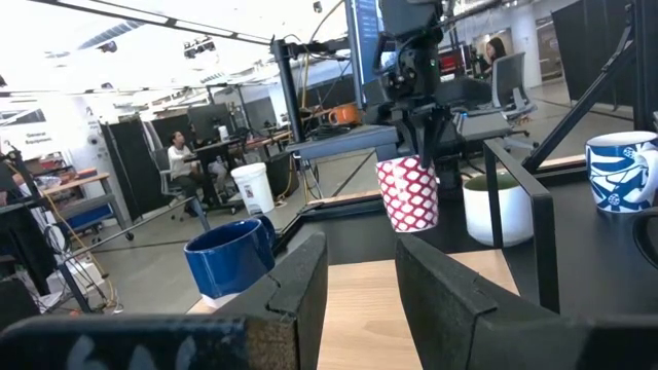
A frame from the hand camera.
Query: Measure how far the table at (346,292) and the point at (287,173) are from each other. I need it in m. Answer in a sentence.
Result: I'd say 4.00 m.
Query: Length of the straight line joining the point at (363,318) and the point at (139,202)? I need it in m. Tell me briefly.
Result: Just about 4.59 m.
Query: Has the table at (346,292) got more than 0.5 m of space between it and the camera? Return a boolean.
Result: False
